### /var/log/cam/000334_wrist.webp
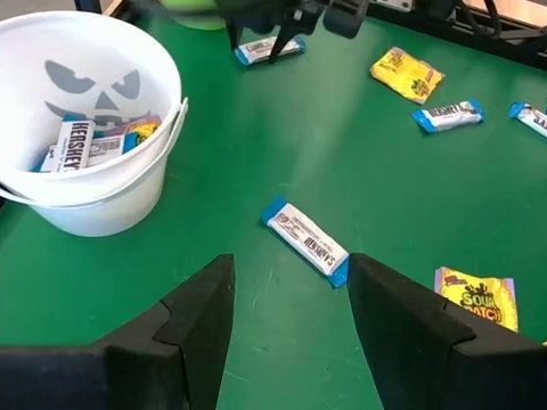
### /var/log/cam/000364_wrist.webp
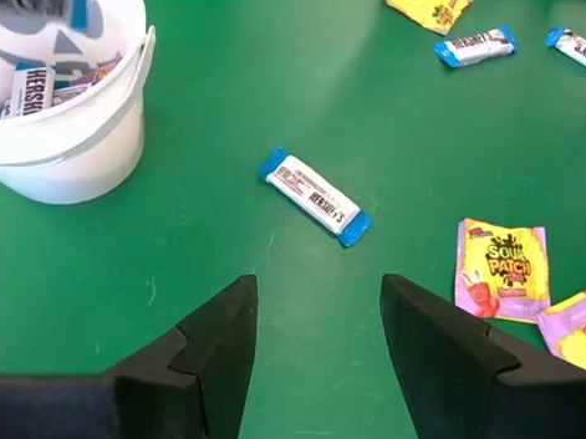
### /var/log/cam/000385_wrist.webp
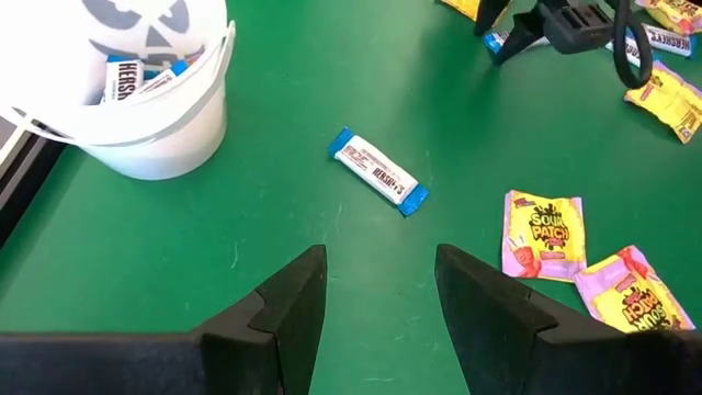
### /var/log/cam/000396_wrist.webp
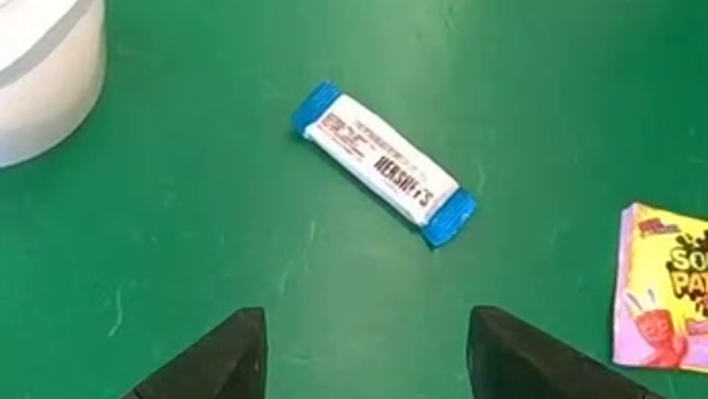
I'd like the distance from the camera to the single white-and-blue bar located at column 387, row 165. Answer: 31cm.
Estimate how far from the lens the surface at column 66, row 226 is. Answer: 28cm.
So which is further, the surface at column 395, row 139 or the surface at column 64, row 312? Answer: The surface at column 395, row 139.
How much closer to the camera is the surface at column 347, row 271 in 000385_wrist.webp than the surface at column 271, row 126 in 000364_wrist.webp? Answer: 6cm.
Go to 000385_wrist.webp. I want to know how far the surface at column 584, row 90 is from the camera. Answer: 39cm.
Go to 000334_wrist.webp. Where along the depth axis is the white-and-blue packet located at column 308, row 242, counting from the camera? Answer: 33cm.
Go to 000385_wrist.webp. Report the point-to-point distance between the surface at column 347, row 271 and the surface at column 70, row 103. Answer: 26cm.
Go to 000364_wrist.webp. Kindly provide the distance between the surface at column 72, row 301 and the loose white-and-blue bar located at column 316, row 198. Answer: 19cm.
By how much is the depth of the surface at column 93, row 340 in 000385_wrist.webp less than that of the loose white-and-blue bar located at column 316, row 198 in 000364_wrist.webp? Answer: 28cm.
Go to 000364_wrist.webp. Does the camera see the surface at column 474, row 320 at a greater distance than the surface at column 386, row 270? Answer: No.
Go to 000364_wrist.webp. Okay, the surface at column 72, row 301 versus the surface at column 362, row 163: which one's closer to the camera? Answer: The surface at column 72, row 301.
